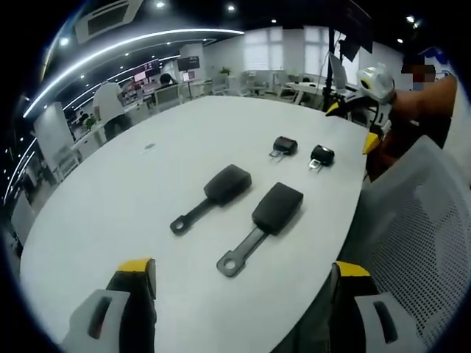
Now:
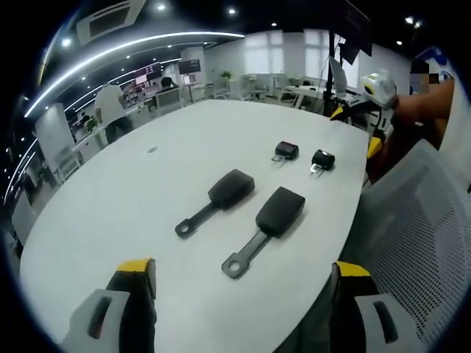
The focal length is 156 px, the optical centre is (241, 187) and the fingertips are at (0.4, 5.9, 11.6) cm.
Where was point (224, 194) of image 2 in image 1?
[220, 190]
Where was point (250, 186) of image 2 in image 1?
[247, 182]
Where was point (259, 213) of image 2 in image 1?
[255, 210]
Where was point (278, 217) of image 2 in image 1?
[275, 214]
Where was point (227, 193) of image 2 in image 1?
[223, 189]
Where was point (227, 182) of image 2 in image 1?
[223, 178]
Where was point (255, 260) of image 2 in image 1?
[251, 258]
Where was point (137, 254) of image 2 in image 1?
[136, 252]
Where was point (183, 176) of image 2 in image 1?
[180, 172]
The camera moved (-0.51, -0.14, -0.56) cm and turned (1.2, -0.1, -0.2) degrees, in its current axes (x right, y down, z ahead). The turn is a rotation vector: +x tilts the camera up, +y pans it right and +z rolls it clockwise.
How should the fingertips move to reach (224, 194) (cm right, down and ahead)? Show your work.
Match in image 1: (220, 190)
Lens distortion: small
Without the rotation = (220, 190) rotated by (-1.2, 0.1, 0.2) degrees = (220, 193)
Parallax in x = 220 − 224 = -4 px, too small to triangulate
Depth ≈ 24.9 cm
Right of the camera = (x − centre x) × depth ÷ focal length = (224 − 241) × 24.9 ÷ 156 = -2.7 cm
Down from the camera = (y − centre y) × depth ÷ focal length = (194 − 187) × 24.9 ÷ 156 = 1.1 cm
From the fingertips = (right, down, depth) − fingertips = (-2.7, 1.1, 24.9) − (0.4, 5.9, 11.6) = (-3.1, -4.8, 13.3) cm
Would the fingertips close on that exact spot? no
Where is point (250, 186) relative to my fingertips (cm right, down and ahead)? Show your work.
Match in image 1: (247, 182)
Lens distortion: small
Without the rotation = (247, 182) rotated by (-1.2, 0.1, 0.2) degrees = (247, 185)
Parallax in x = 247 − 250 = -3 px, too small to triangulate
Depth ≈ 27.2 cm
Right of the camera = (x − centre x) × depth ÷ focal length = (250 − 241) × 27.2 ÷ 156 = 1.6 cm
Down from the camera = (y − centre y) × depth ÷ focal length = (186 − 187) × 27.2 ÷ 156 = -0.2 cm
From the fingertips = (right, down, depth) − fingertips = (1.6, -0.2, 27.2) − (0.4, 5.9, 11.6) = (1.2, -6.1, 15.6) cm
Would the fingertips close on that exact spot? no
